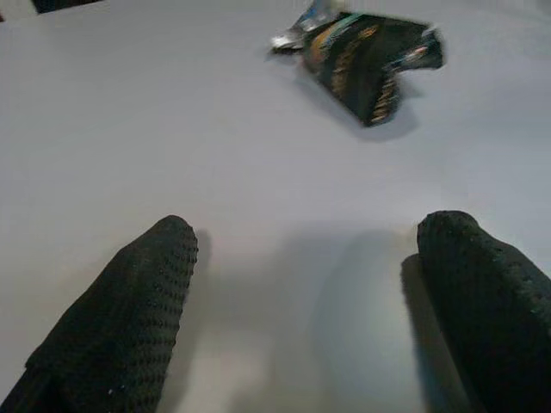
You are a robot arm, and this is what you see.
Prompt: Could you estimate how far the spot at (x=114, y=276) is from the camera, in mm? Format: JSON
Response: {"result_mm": 67}

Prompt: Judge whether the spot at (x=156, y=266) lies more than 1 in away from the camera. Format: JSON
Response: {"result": true}

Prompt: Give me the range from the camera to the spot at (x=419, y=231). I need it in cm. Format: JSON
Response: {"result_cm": 9.4}

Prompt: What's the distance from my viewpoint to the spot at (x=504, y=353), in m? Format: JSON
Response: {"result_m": 0.064}

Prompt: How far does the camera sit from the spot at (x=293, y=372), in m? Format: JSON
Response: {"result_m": 0.088}

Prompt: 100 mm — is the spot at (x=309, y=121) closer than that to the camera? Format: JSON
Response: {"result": false}

